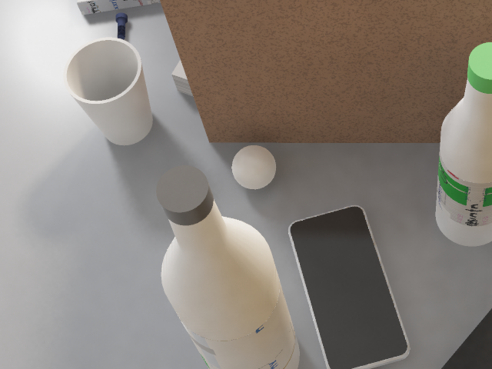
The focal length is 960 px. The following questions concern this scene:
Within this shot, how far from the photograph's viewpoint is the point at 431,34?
732 mm

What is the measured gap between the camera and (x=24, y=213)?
2.954 feet

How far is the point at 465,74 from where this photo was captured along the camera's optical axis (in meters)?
0.774

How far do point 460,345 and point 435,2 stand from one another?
27.5cm

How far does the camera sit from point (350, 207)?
0.845 m

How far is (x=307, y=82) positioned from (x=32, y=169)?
0.291 m

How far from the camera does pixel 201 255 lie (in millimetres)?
583

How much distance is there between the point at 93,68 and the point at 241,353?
340 millimetres

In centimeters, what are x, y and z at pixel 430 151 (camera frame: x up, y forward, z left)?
(3.0, 87.0, -16.7)

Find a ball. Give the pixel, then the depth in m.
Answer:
(254,167), 0.845 m

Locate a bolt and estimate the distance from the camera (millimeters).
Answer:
[121, 24], 977 millimeters

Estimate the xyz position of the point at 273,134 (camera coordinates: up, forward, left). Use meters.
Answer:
(0.046, 0.885, -0.025)

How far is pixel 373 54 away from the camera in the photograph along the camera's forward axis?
76.1 centimetres

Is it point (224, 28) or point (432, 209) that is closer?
point (224, 28)

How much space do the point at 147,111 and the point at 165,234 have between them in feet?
0.390

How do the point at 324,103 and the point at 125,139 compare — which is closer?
the point at 324,103

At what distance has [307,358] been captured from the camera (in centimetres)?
79.5

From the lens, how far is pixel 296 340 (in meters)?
0.774

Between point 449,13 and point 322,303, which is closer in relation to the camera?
point 449,13
